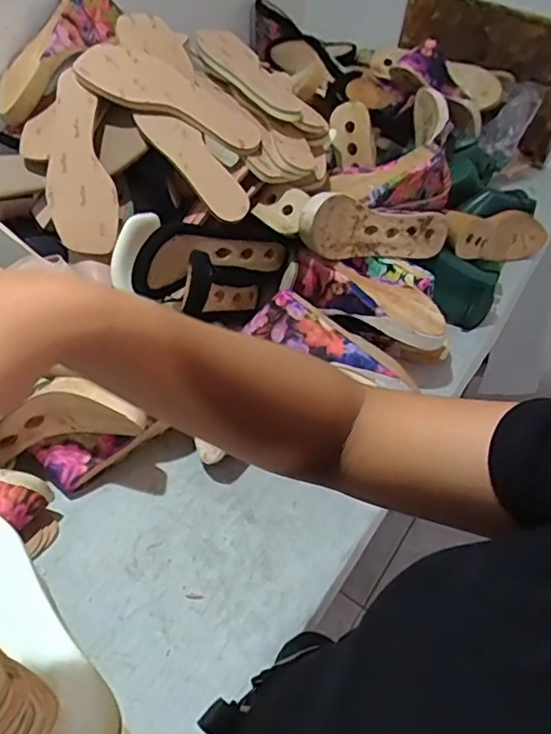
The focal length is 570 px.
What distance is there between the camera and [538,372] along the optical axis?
1718 millimetres

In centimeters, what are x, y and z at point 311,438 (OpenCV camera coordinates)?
(2.0, 4.0, 32.4)

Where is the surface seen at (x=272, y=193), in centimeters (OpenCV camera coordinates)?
(-0.5, -23.2, 76.7)

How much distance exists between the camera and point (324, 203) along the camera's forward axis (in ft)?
2.319

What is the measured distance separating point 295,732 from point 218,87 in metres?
0.756

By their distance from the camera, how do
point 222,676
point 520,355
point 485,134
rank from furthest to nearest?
point 520,355
point 485,134
point 222,676

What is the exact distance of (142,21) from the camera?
0.773m

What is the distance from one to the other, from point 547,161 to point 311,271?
763 millimetres

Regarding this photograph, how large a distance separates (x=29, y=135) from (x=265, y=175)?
1.045 feet

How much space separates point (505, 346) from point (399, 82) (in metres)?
0.859

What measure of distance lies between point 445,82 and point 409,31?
0.321m

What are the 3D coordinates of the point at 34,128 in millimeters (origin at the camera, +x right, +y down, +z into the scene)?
(-318, -313, 755)

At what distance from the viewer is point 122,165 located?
783 mm

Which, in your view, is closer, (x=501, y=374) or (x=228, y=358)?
(x=228, y=358)

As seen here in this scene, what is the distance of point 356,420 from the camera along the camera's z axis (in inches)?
13.20

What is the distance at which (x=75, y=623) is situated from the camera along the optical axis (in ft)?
1.791

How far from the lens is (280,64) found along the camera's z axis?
3.827 ft

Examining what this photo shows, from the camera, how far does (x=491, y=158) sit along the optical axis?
1.116m

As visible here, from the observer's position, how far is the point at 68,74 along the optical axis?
73.4 cm

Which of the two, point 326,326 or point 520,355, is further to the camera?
point 520,355

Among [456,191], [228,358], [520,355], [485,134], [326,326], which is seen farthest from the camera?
[520,355]

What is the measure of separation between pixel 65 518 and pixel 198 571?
0.522 ft

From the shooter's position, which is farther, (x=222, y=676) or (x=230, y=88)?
(x=230, y=88)
